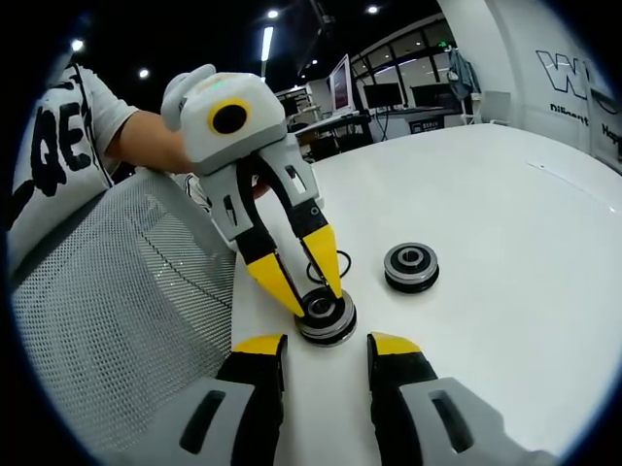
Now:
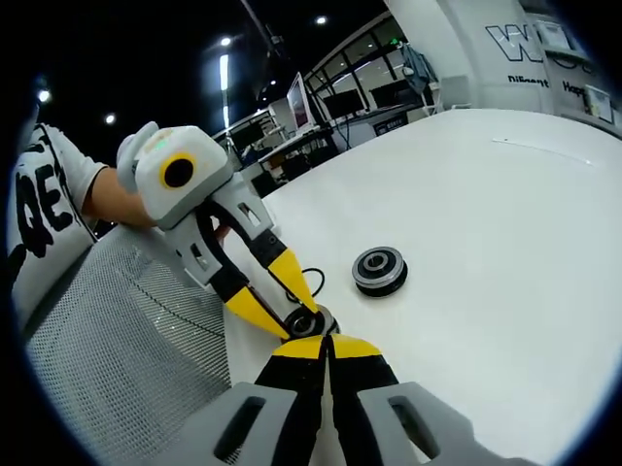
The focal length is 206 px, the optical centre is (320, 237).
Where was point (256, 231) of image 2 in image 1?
[299, 198]
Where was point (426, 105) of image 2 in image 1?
[464, 113]
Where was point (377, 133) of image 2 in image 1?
[412, 131]
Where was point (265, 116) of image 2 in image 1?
[302, 93]
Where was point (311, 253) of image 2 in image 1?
[339, 235]
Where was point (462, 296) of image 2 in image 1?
[486, 308]
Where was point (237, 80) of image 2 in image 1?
[279, 53]
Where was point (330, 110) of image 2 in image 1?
[369, 99]
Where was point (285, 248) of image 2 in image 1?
[326, 222]
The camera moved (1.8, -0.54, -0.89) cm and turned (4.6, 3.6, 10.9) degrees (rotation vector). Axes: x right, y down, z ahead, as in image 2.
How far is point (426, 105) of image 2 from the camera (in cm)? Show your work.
Match in image 1: (464, 113)
Lens distortion: too large to triangulate
Depth by eye ≈ 174.6 cm
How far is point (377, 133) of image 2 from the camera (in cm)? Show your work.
Match in image 1: (412, 131)
Lens distortion: too large to triangulate
Depth by eye ≈ 183.5 cm
